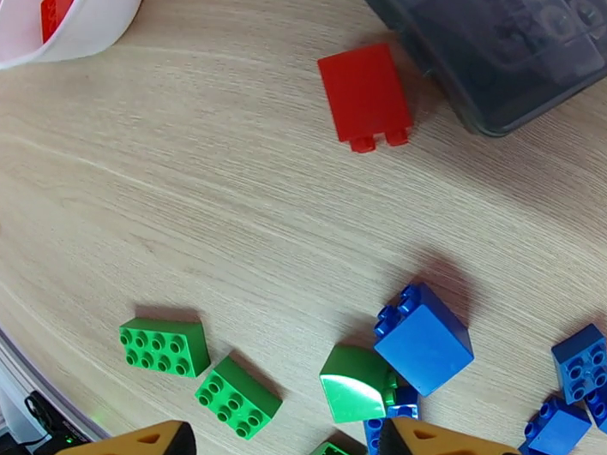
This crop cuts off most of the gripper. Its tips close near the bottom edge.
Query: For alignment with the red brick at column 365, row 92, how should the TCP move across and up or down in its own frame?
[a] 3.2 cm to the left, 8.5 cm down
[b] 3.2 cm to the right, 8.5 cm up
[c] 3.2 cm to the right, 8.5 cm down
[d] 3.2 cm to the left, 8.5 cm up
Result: [b] 3.2 cm to the right, 8.5 cm up
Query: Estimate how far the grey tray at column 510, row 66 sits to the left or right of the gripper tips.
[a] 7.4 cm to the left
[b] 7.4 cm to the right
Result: [b] 7.4 cm to the right
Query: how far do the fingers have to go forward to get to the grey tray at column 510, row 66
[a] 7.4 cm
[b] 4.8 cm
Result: [b] 4.8 cm
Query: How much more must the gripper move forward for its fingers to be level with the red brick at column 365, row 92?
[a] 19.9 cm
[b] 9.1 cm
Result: [b] 9.1 cm
